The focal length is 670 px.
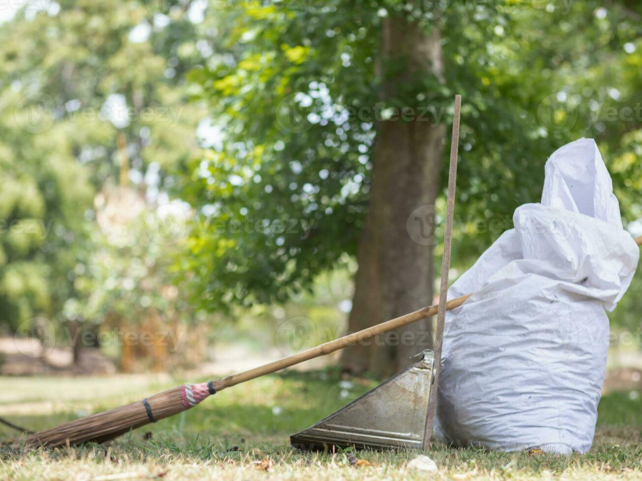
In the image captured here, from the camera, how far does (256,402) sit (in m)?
6.34

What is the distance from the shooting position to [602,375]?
337cm

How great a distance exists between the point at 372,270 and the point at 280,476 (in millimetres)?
4831

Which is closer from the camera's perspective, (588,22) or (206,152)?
(206,152)

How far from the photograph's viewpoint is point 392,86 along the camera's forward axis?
650cm

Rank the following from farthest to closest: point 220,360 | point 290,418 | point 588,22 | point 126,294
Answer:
point 220,360 > point 126,294 > point 588,22 > point 290,418

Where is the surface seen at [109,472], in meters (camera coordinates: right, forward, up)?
(-0.77, 2.46, -0.84)

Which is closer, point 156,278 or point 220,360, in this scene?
point 156,278

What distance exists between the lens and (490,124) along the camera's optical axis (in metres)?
6.97

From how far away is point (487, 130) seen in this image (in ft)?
22.9

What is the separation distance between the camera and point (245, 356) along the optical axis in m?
40.7

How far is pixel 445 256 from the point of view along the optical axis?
3073mm

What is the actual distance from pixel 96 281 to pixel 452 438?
13.1m

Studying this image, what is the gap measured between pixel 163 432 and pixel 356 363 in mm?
3509

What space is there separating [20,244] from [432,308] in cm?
1409

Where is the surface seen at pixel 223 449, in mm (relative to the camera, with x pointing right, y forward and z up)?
(-460, 3184, -985)

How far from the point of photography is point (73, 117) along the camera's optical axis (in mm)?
17133

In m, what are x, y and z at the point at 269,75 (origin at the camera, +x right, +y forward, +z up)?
(-0.52, 6.90, 1.68)

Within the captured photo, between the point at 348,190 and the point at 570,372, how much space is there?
4.79 m

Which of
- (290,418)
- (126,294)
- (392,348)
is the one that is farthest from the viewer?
(126,294)

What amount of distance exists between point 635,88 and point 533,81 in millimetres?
2755

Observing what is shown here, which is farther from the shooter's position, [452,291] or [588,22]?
[588,22]

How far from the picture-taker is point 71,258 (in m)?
16.6
